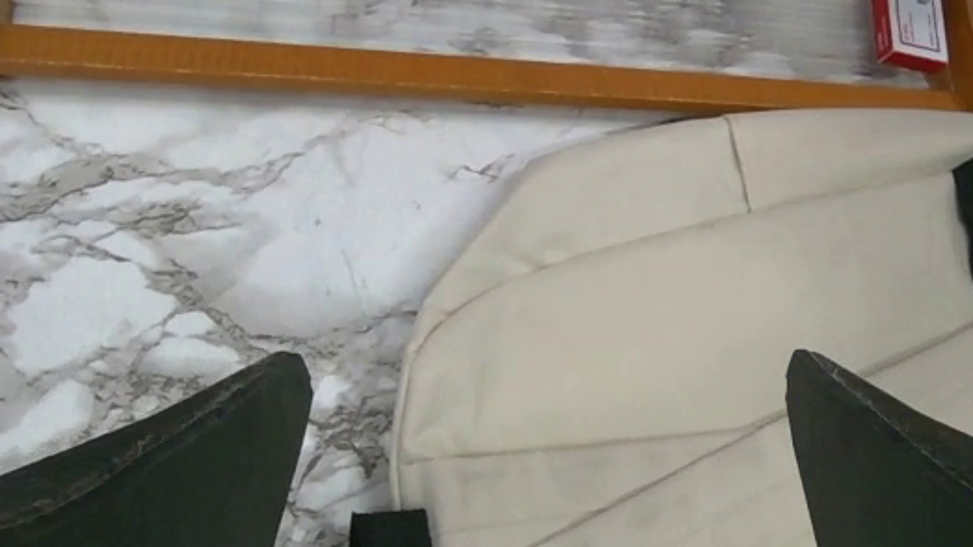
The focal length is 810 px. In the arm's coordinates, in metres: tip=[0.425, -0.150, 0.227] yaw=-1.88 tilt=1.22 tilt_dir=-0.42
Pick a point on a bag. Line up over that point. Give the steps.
Bag: pixel (940, 248)
Going straight down, the gripper lands at: (424, 460)
Gap right in the image: about 0.236 m
Gap up in the image: about 0.103 m
Image right, in the arm's axes = (cos(yaw), sin(yaw)) = (cos(-1.88), sin(-1.88)) = (-0.304, -0.953)
Image up, in the arm's axes = (-sin(yaw), cos(yaw)) = (0.953, -0.304)
Move = gap right * image right + gap up * image up = 0.236 * (-0.304, -0.953) + 0.103 * (0.953, -0.304) = (0.026, -0.256) m
Target = tip + move = (0.425, -0.150) + (0.026, -0.256) = (0.451, -0.406) m
Distance to move = sqrt(0.026^2 + (-0.256)^2) = 0.257 m
Lined up already (within 0.02 m)? 0.257 >= 0.02, so no
